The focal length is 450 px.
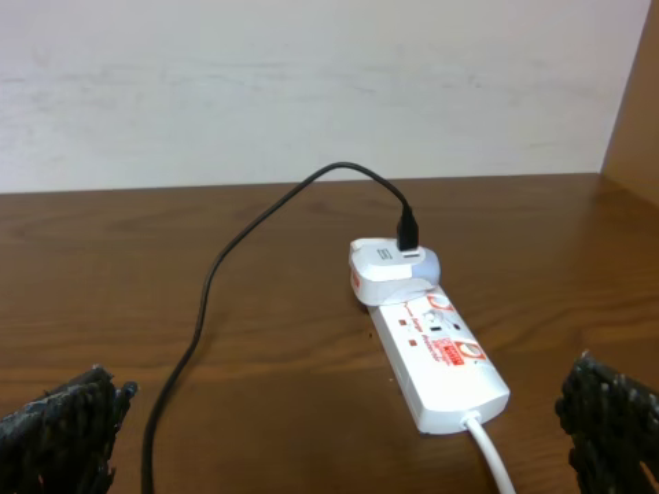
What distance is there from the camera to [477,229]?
1.737 feet

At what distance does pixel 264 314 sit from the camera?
0.384 m

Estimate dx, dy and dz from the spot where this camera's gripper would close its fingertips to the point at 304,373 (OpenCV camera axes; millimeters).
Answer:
(-18, 59, 231)

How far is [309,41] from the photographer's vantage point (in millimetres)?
541

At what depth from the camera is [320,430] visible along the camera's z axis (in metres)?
0.286

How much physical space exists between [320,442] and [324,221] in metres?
0.297

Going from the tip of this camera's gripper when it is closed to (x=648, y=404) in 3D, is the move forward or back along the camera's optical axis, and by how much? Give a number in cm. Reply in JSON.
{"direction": "back", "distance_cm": 2.5}

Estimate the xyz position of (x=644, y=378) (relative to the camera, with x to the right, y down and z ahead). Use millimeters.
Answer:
(239, 99, 336)

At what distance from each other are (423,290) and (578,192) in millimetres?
411

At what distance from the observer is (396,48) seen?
1.847ft

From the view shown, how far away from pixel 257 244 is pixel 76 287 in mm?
177

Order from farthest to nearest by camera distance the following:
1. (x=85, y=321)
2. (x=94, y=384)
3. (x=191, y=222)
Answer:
(x=191, y=222)
(x=85, y=321)
(x=94, y=384)

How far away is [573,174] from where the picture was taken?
70.5 centimetres

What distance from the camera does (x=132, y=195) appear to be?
57.7 centimetres

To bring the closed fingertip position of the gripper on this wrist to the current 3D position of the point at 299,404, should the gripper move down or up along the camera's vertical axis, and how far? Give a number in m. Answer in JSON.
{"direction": "down", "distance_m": 0.073}

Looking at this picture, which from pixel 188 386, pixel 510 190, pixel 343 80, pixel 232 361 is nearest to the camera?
pixel 188 386

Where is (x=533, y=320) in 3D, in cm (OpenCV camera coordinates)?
(17.9, 6.4, 39.0)

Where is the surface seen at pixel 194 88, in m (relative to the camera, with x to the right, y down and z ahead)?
(-0.166, -0.195, 0.544)

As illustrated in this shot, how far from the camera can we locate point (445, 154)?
65.1cm

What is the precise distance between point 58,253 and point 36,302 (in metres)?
0.083

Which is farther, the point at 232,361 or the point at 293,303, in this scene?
the point at 293,303

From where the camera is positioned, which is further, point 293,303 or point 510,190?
point 510,190

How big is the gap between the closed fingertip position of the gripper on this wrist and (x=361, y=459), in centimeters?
19.9

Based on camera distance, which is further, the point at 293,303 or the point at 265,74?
the point at 265,74

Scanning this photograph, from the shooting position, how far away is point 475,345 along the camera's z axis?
32.8 cm

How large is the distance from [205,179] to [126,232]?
145 millimetres

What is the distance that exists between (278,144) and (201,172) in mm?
110
